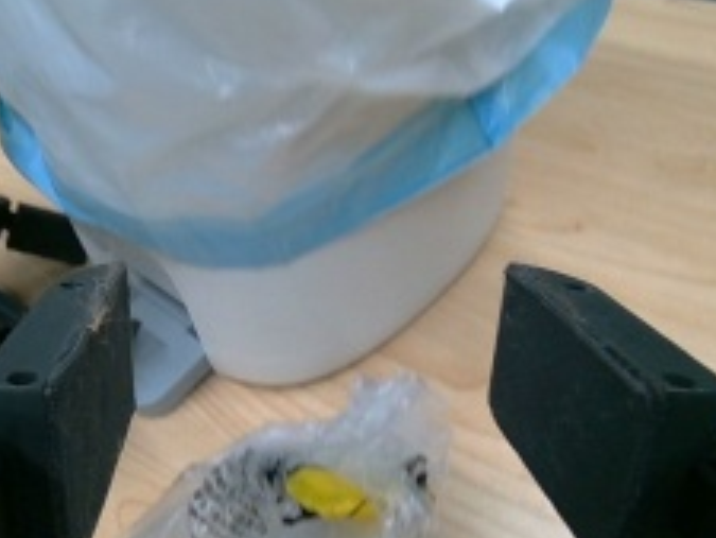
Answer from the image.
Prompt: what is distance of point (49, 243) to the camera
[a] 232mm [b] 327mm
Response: [b] 327mm

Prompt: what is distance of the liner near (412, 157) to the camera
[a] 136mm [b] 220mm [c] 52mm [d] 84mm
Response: [b] 220mm

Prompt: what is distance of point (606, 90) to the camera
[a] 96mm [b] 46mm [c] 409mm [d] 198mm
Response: [c] 409mm

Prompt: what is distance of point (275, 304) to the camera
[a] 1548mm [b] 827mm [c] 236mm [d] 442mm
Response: [c] 236mm

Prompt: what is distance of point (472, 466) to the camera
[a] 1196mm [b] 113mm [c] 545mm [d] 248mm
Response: [d] 248mm

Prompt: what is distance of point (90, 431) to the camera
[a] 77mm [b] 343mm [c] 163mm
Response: [a] 77mm

